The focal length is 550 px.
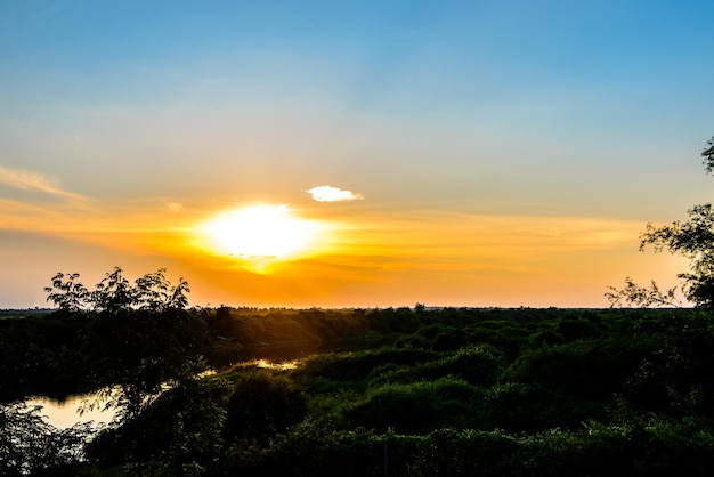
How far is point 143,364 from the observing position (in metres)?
15.9

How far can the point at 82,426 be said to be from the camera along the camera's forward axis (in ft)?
55.2

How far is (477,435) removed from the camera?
21.0 metres

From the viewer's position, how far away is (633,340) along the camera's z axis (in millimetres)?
41594

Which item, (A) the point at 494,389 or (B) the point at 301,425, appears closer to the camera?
(B) the point at 301,425

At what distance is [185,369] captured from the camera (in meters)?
16.3

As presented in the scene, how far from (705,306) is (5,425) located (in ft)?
82.2

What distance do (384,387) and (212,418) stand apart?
24452 mm

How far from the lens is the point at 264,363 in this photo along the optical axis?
66250 mm

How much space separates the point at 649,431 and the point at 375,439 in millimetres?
9803

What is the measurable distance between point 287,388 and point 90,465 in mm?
16080

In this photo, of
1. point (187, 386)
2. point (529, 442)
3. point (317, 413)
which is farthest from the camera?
point (317, 413)

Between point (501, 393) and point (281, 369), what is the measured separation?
28563mm

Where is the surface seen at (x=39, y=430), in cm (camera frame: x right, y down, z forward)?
(-923, 558, 1598)

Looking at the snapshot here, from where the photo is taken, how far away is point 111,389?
1580 cm

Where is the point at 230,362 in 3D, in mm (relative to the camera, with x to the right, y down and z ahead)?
(-18013, 17687, 78625)

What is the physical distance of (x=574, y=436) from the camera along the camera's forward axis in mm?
20828

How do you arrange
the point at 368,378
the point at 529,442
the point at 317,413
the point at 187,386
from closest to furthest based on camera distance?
the point at 187,386, the point at 529,442, the point at 317,413, the point at 368,378

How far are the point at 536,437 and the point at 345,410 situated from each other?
609 inches

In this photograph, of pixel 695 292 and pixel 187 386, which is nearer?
pixel 187 386

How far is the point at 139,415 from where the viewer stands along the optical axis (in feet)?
51.4

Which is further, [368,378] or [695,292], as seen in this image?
[368,378]

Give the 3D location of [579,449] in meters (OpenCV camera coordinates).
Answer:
(7.65, 7.22, 18.88)
